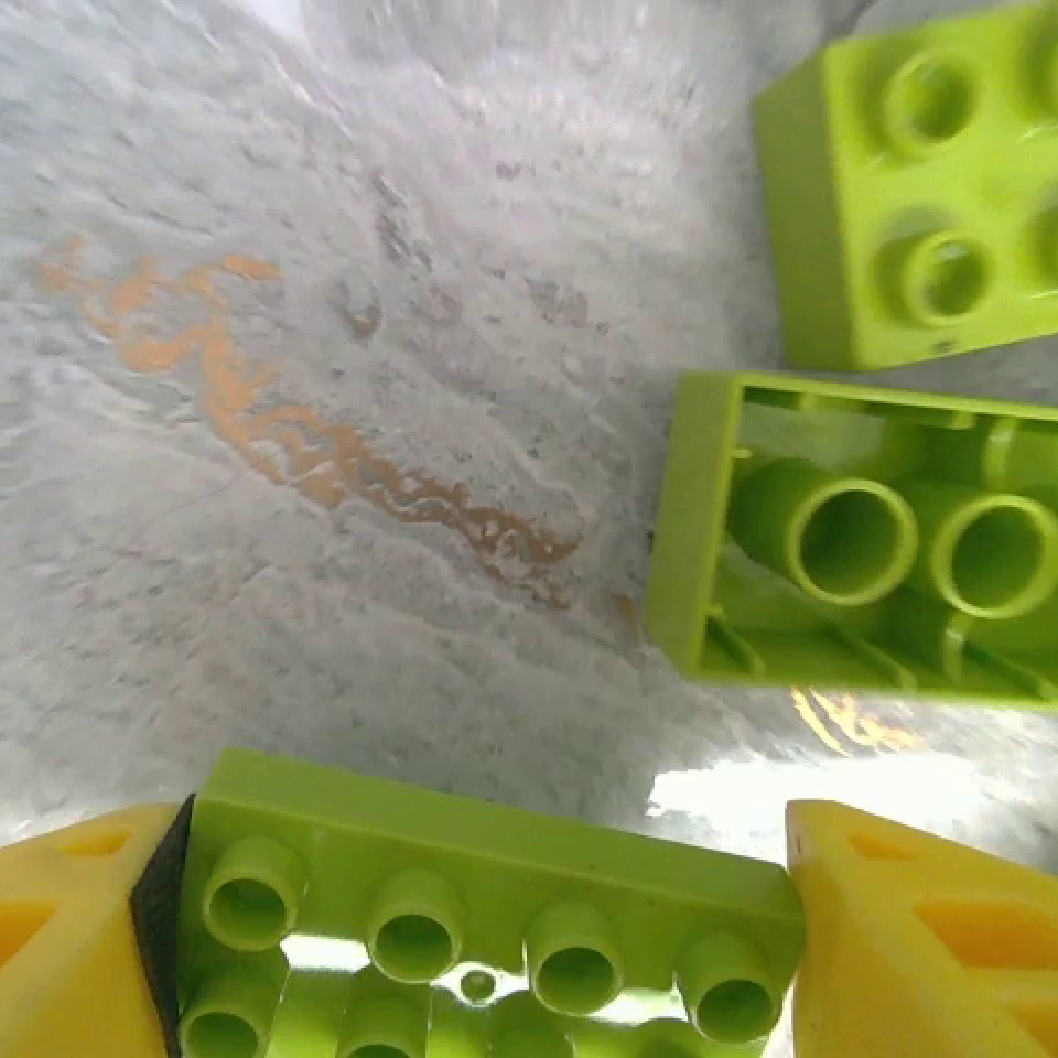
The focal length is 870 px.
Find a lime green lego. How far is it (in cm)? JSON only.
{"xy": [366, 915], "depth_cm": 8.3}
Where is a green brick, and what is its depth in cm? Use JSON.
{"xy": [871, 538], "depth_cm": 9.2}
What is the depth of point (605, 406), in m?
0.106
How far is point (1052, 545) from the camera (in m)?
0.089
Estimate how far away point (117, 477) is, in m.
0.105
